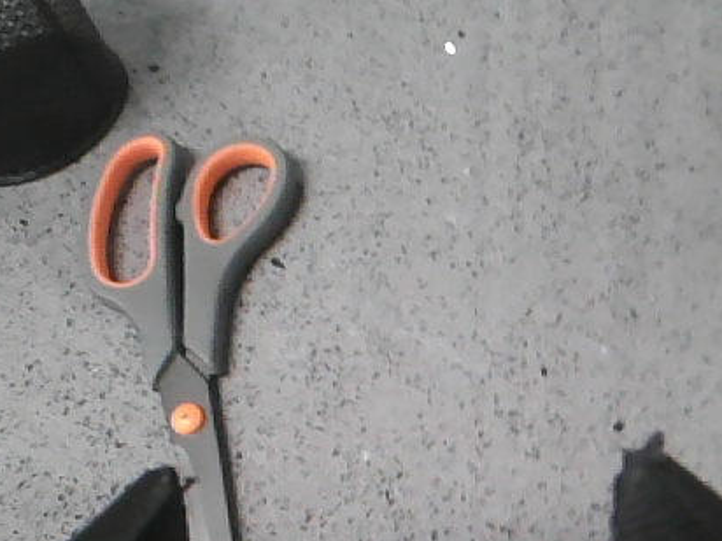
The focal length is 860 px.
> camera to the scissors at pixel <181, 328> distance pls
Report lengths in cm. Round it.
29cm
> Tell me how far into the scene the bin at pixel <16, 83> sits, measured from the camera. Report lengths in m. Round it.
0.33m
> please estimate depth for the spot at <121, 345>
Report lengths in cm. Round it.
30cm
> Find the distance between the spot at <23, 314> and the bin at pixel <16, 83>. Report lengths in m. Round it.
0.09m
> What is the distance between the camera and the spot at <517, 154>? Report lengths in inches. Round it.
12in
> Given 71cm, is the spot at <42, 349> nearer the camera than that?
Yes
